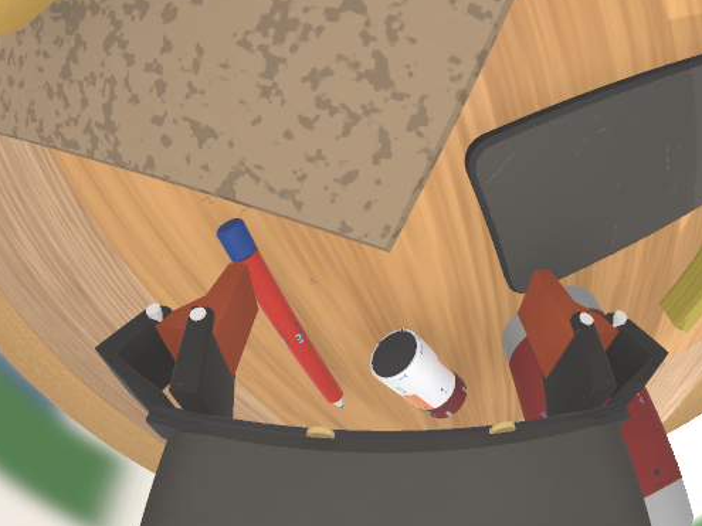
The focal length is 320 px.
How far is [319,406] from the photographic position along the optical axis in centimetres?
19.4

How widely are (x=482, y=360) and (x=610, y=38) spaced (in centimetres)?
15.9

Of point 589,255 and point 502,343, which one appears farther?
point 502,343

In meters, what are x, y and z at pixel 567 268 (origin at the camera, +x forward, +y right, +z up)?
(0.109, 0.087, -0.002)

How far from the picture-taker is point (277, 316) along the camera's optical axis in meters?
0.128

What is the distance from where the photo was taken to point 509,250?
0.347 ft

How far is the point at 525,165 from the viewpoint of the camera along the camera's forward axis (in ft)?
0.284

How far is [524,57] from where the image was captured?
73mm

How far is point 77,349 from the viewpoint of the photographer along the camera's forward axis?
195mm

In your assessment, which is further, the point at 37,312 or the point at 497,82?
the point at 37,312

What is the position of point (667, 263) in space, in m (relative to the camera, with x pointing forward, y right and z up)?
(0.112, 0.167, 0.000)

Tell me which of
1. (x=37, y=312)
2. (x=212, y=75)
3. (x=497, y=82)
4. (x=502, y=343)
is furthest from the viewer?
(x=37, y=312)

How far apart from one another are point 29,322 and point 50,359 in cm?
262.7

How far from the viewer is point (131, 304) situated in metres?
0.150

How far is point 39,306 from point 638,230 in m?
0.376

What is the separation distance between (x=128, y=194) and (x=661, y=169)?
21.2cm

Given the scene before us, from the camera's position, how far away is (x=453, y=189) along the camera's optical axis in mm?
103
